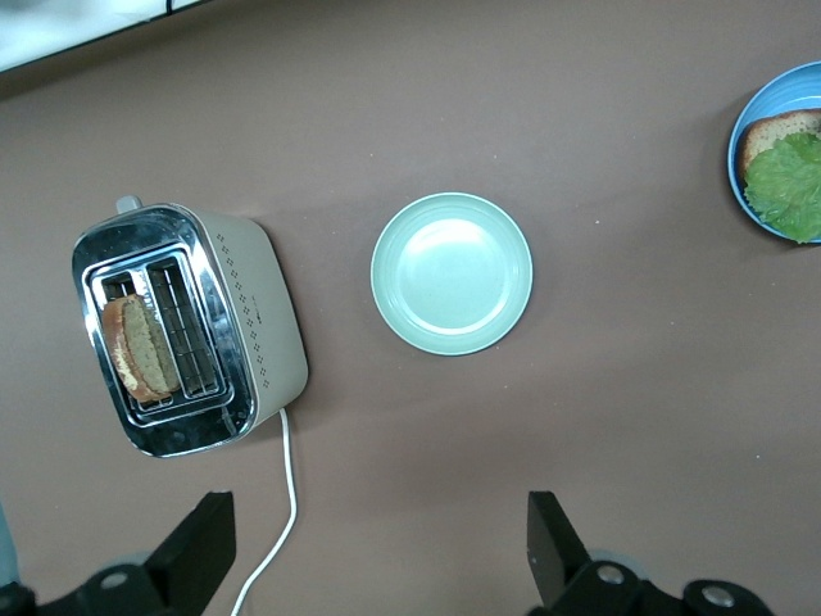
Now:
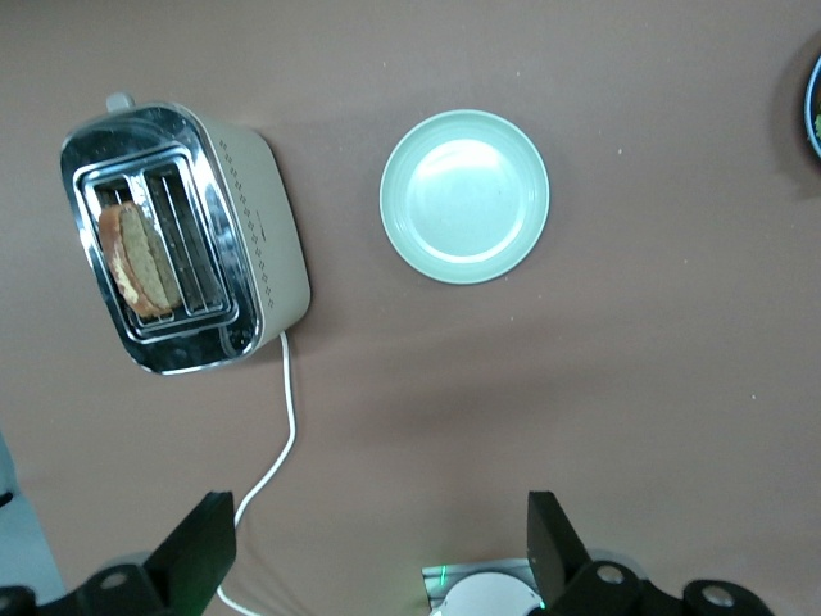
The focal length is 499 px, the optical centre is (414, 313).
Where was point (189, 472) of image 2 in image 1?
hidden
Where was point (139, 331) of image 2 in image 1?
[139, 416]
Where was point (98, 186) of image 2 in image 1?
[105, 280]
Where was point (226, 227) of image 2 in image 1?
[222, 314]
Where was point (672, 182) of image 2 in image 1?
[651, 249]
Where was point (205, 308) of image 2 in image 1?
[203, 391]
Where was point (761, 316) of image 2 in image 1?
[754, 374]
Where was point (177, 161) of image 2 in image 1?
[177, 255]
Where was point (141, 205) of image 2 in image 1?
[144, 297]
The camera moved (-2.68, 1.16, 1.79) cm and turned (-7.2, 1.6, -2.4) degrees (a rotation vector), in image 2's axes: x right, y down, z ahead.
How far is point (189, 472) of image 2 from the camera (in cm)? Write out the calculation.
Same point in image 1: hidden, so can't triangulate
Depth ≈ 72.6 cm
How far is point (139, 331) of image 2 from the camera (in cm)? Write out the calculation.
Same point in image 1: (139, 416)
Lens distortion: small
With the camera's turn undone = (139, 416) rotated by (7.2, -1.6, 2.4) degrees = (122, 341)
Shift in x = 122 − 139 = -17 px
Pixels from centre = 122 − 414 = -292 px
Depth = (focal length × move right − pixels from centre × move ahead) ÷ shift = (499 × (-2.68) − (-292) × 1.79) ÷ (-17) = (-1337.32 − (-522.68)) ÷ (-17) = -814.64 ÷ (-17) = 47.9 cm
